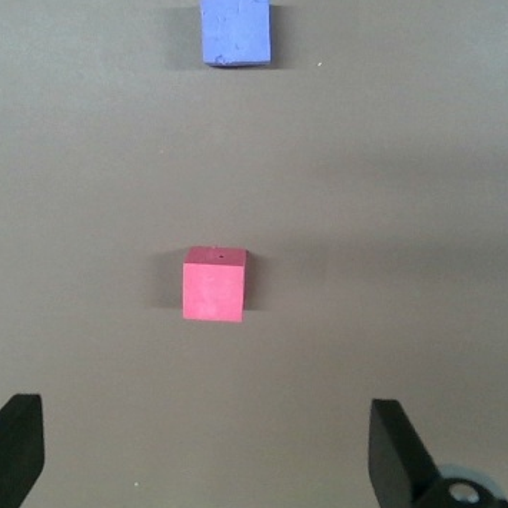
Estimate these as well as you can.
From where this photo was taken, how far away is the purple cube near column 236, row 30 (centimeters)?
49.7 centimeters
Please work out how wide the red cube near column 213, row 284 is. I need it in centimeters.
6.3 centimeters
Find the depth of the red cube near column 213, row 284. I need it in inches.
21.7 inches
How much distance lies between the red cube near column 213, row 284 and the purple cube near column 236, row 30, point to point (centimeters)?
24.1 centimeters
